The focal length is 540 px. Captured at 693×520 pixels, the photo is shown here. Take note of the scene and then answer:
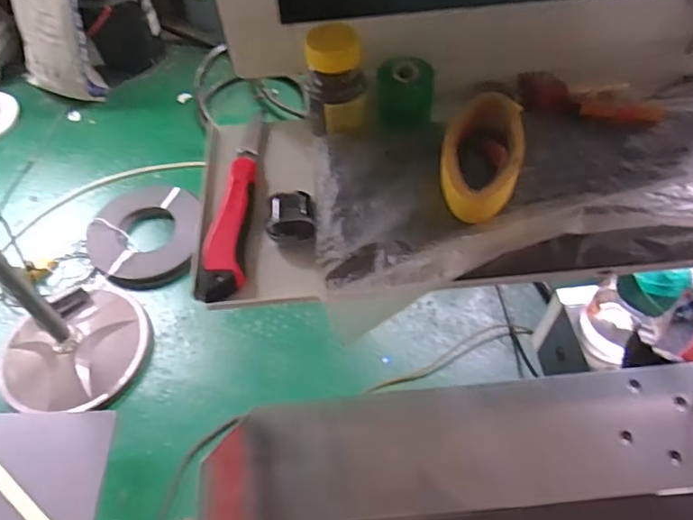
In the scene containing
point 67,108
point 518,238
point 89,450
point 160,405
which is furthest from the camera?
point 67,108

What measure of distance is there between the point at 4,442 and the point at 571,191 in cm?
139.0

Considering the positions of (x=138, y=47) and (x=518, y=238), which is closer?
(x=518, y=238)

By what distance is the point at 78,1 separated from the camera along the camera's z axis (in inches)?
80.15

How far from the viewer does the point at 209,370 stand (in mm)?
1579

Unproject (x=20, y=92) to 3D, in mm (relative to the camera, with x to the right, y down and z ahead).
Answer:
(-1414, -726, 2309)

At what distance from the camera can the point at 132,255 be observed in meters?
1.742

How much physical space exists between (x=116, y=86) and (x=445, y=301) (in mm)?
1684

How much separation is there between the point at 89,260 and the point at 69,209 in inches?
10.69

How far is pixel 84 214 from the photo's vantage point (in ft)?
6.107

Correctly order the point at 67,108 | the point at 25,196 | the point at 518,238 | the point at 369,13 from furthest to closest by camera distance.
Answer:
the point at 67,108 > the point at 25,196 > the point at 369,13 > the point at 518,238

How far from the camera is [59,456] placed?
1.282 m

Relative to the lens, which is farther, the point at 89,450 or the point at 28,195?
the point at 28,195

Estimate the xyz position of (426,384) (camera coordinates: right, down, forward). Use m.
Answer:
(0.234, 0.362, 1.592)

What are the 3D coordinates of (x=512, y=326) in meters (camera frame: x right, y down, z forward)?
(0.482, 0.194, 1.588)

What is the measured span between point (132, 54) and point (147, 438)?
1.672 m

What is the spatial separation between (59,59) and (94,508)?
1.708m

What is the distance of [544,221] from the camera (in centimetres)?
38.1

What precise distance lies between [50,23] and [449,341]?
189.3cm

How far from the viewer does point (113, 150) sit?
2.096 m

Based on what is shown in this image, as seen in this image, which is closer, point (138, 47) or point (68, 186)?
point (68, 186)

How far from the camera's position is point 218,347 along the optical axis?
5.347 feet

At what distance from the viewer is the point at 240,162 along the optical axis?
1.633 ft
